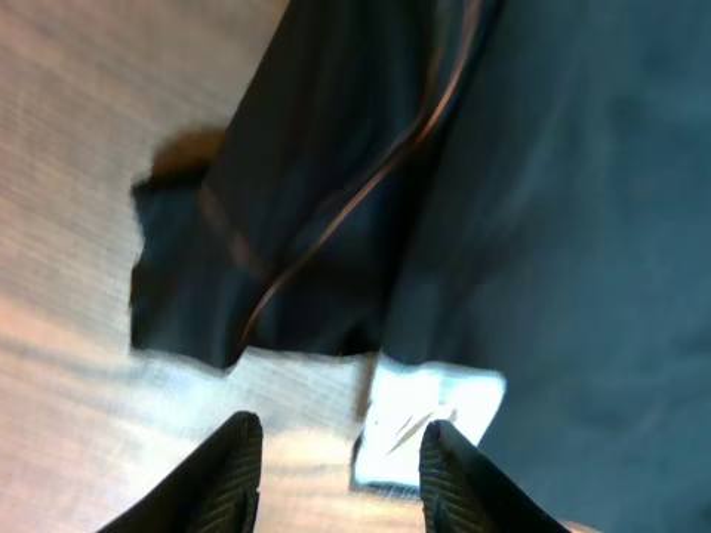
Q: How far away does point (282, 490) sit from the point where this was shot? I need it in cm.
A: 15.2 cm
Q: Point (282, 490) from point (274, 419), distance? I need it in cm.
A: 3.1 cm
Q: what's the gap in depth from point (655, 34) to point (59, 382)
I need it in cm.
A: 4.5 cm
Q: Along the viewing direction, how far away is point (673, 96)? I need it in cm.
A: 9.4 cm
